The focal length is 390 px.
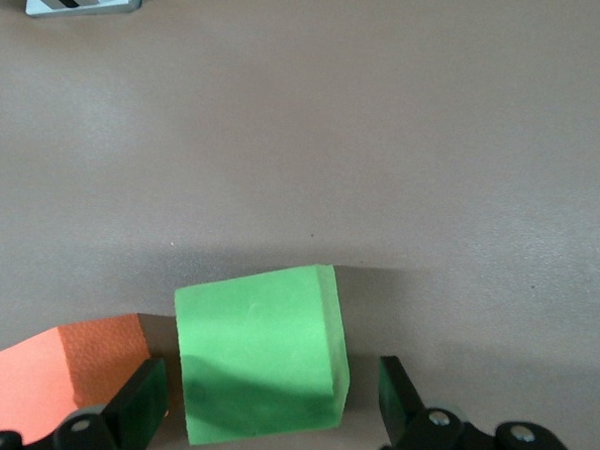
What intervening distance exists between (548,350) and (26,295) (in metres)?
0.29

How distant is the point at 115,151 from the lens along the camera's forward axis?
0.783 feet

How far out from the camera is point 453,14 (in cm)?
20.4

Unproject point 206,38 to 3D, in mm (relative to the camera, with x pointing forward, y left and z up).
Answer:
(234, 56, 112)

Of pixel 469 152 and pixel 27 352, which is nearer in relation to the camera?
pixel 27 352

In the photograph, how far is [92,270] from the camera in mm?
233

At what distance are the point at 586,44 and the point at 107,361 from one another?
278mm

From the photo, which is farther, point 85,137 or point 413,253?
point 85,137

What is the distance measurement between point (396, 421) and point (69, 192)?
0.747ft

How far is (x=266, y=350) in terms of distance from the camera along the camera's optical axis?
14.4 cm

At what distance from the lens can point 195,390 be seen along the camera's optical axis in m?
0.15

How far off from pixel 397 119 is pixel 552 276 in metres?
0.11

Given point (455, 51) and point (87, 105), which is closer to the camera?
point (455, 51)

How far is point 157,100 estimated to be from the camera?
23.6 centimetres

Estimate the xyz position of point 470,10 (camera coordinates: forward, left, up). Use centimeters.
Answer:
(20.2, -8.9, 11.2)

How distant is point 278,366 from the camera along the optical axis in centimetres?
14.2

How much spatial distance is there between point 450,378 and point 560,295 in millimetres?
64

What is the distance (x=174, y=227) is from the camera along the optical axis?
0.737 feet

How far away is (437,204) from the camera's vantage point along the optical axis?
195 millimetres

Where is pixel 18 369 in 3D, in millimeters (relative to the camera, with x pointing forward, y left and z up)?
(169, 123, -63)

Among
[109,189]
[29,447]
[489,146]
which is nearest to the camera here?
[29,447]

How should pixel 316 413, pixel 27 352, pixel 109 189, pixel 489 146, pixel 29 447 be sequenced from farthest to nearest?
pixel 109 189 → pixel 489 146 → pixel 27 352 → pixel 316 413 → pixel 29 447

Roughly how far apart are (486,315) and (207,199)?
157 millimetres
